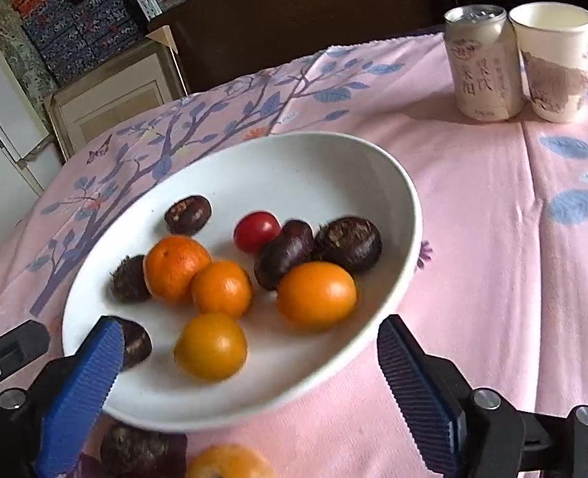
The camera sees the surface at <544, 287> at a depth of 17.5 cm.
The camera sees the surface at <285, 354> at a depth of 20.3 cm.
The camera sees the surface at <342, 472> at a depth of 15.4 cm.
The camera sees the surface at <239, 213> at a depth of 31.4 cm.
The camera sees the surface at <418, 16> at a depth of 90.3 cm.
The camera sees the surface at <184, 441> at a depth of 18.9 cm.
